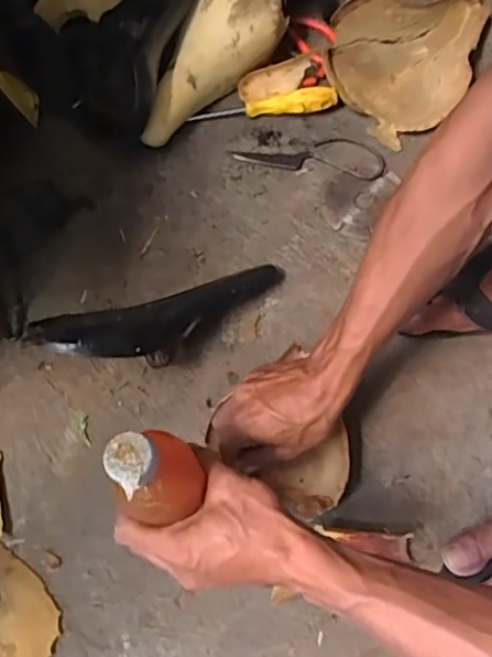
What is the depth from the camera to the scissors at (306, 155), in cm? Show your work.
Edges: (231, 151), (385, 172)
Real size across the view ≈ 18.1 cm
Size in the image = sqrt((385 - 231)^2 + (172 - 151)^2) = 155 px
Focal length ≈ 620 px
Distance from the camera = focal length * real size / size in the image = 620 * 18.1 / 155 = 72.4 cm
